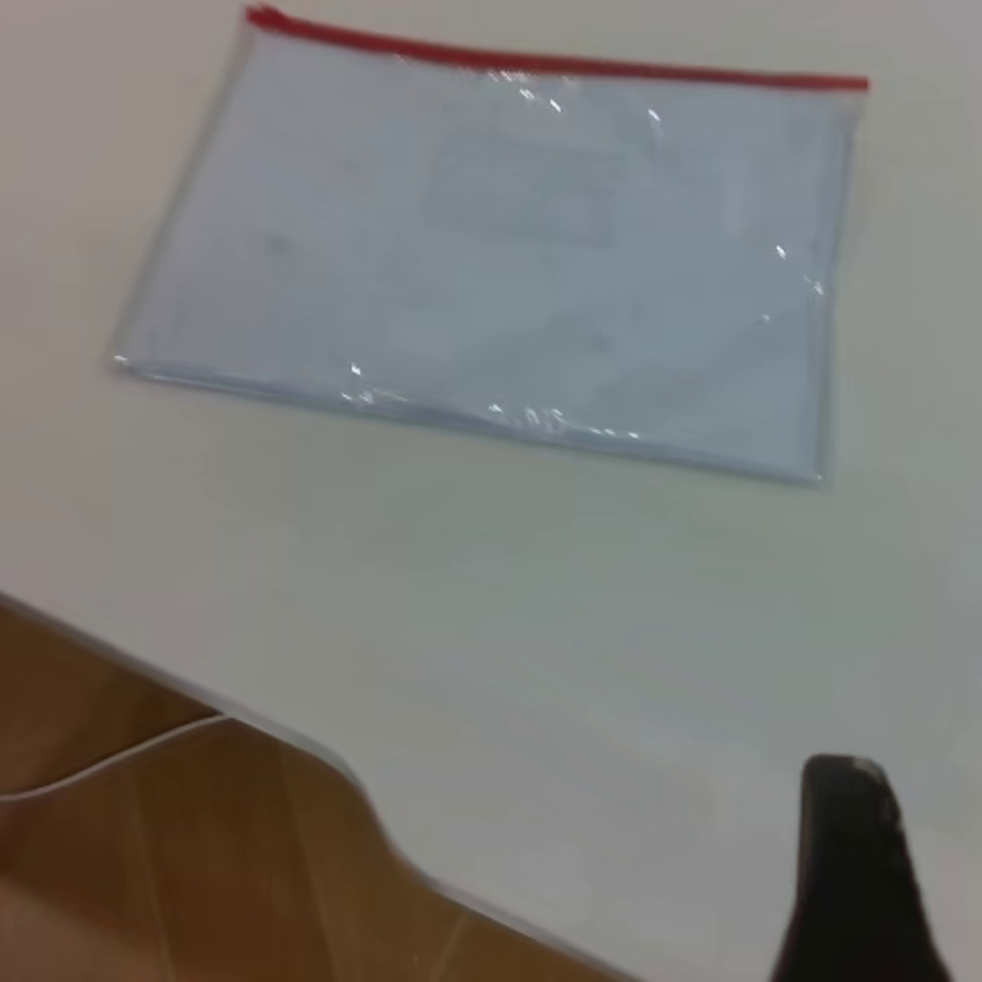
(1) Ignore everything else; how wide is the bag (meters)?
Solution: 0.314
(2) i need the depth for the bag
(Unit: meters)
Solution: 0.594
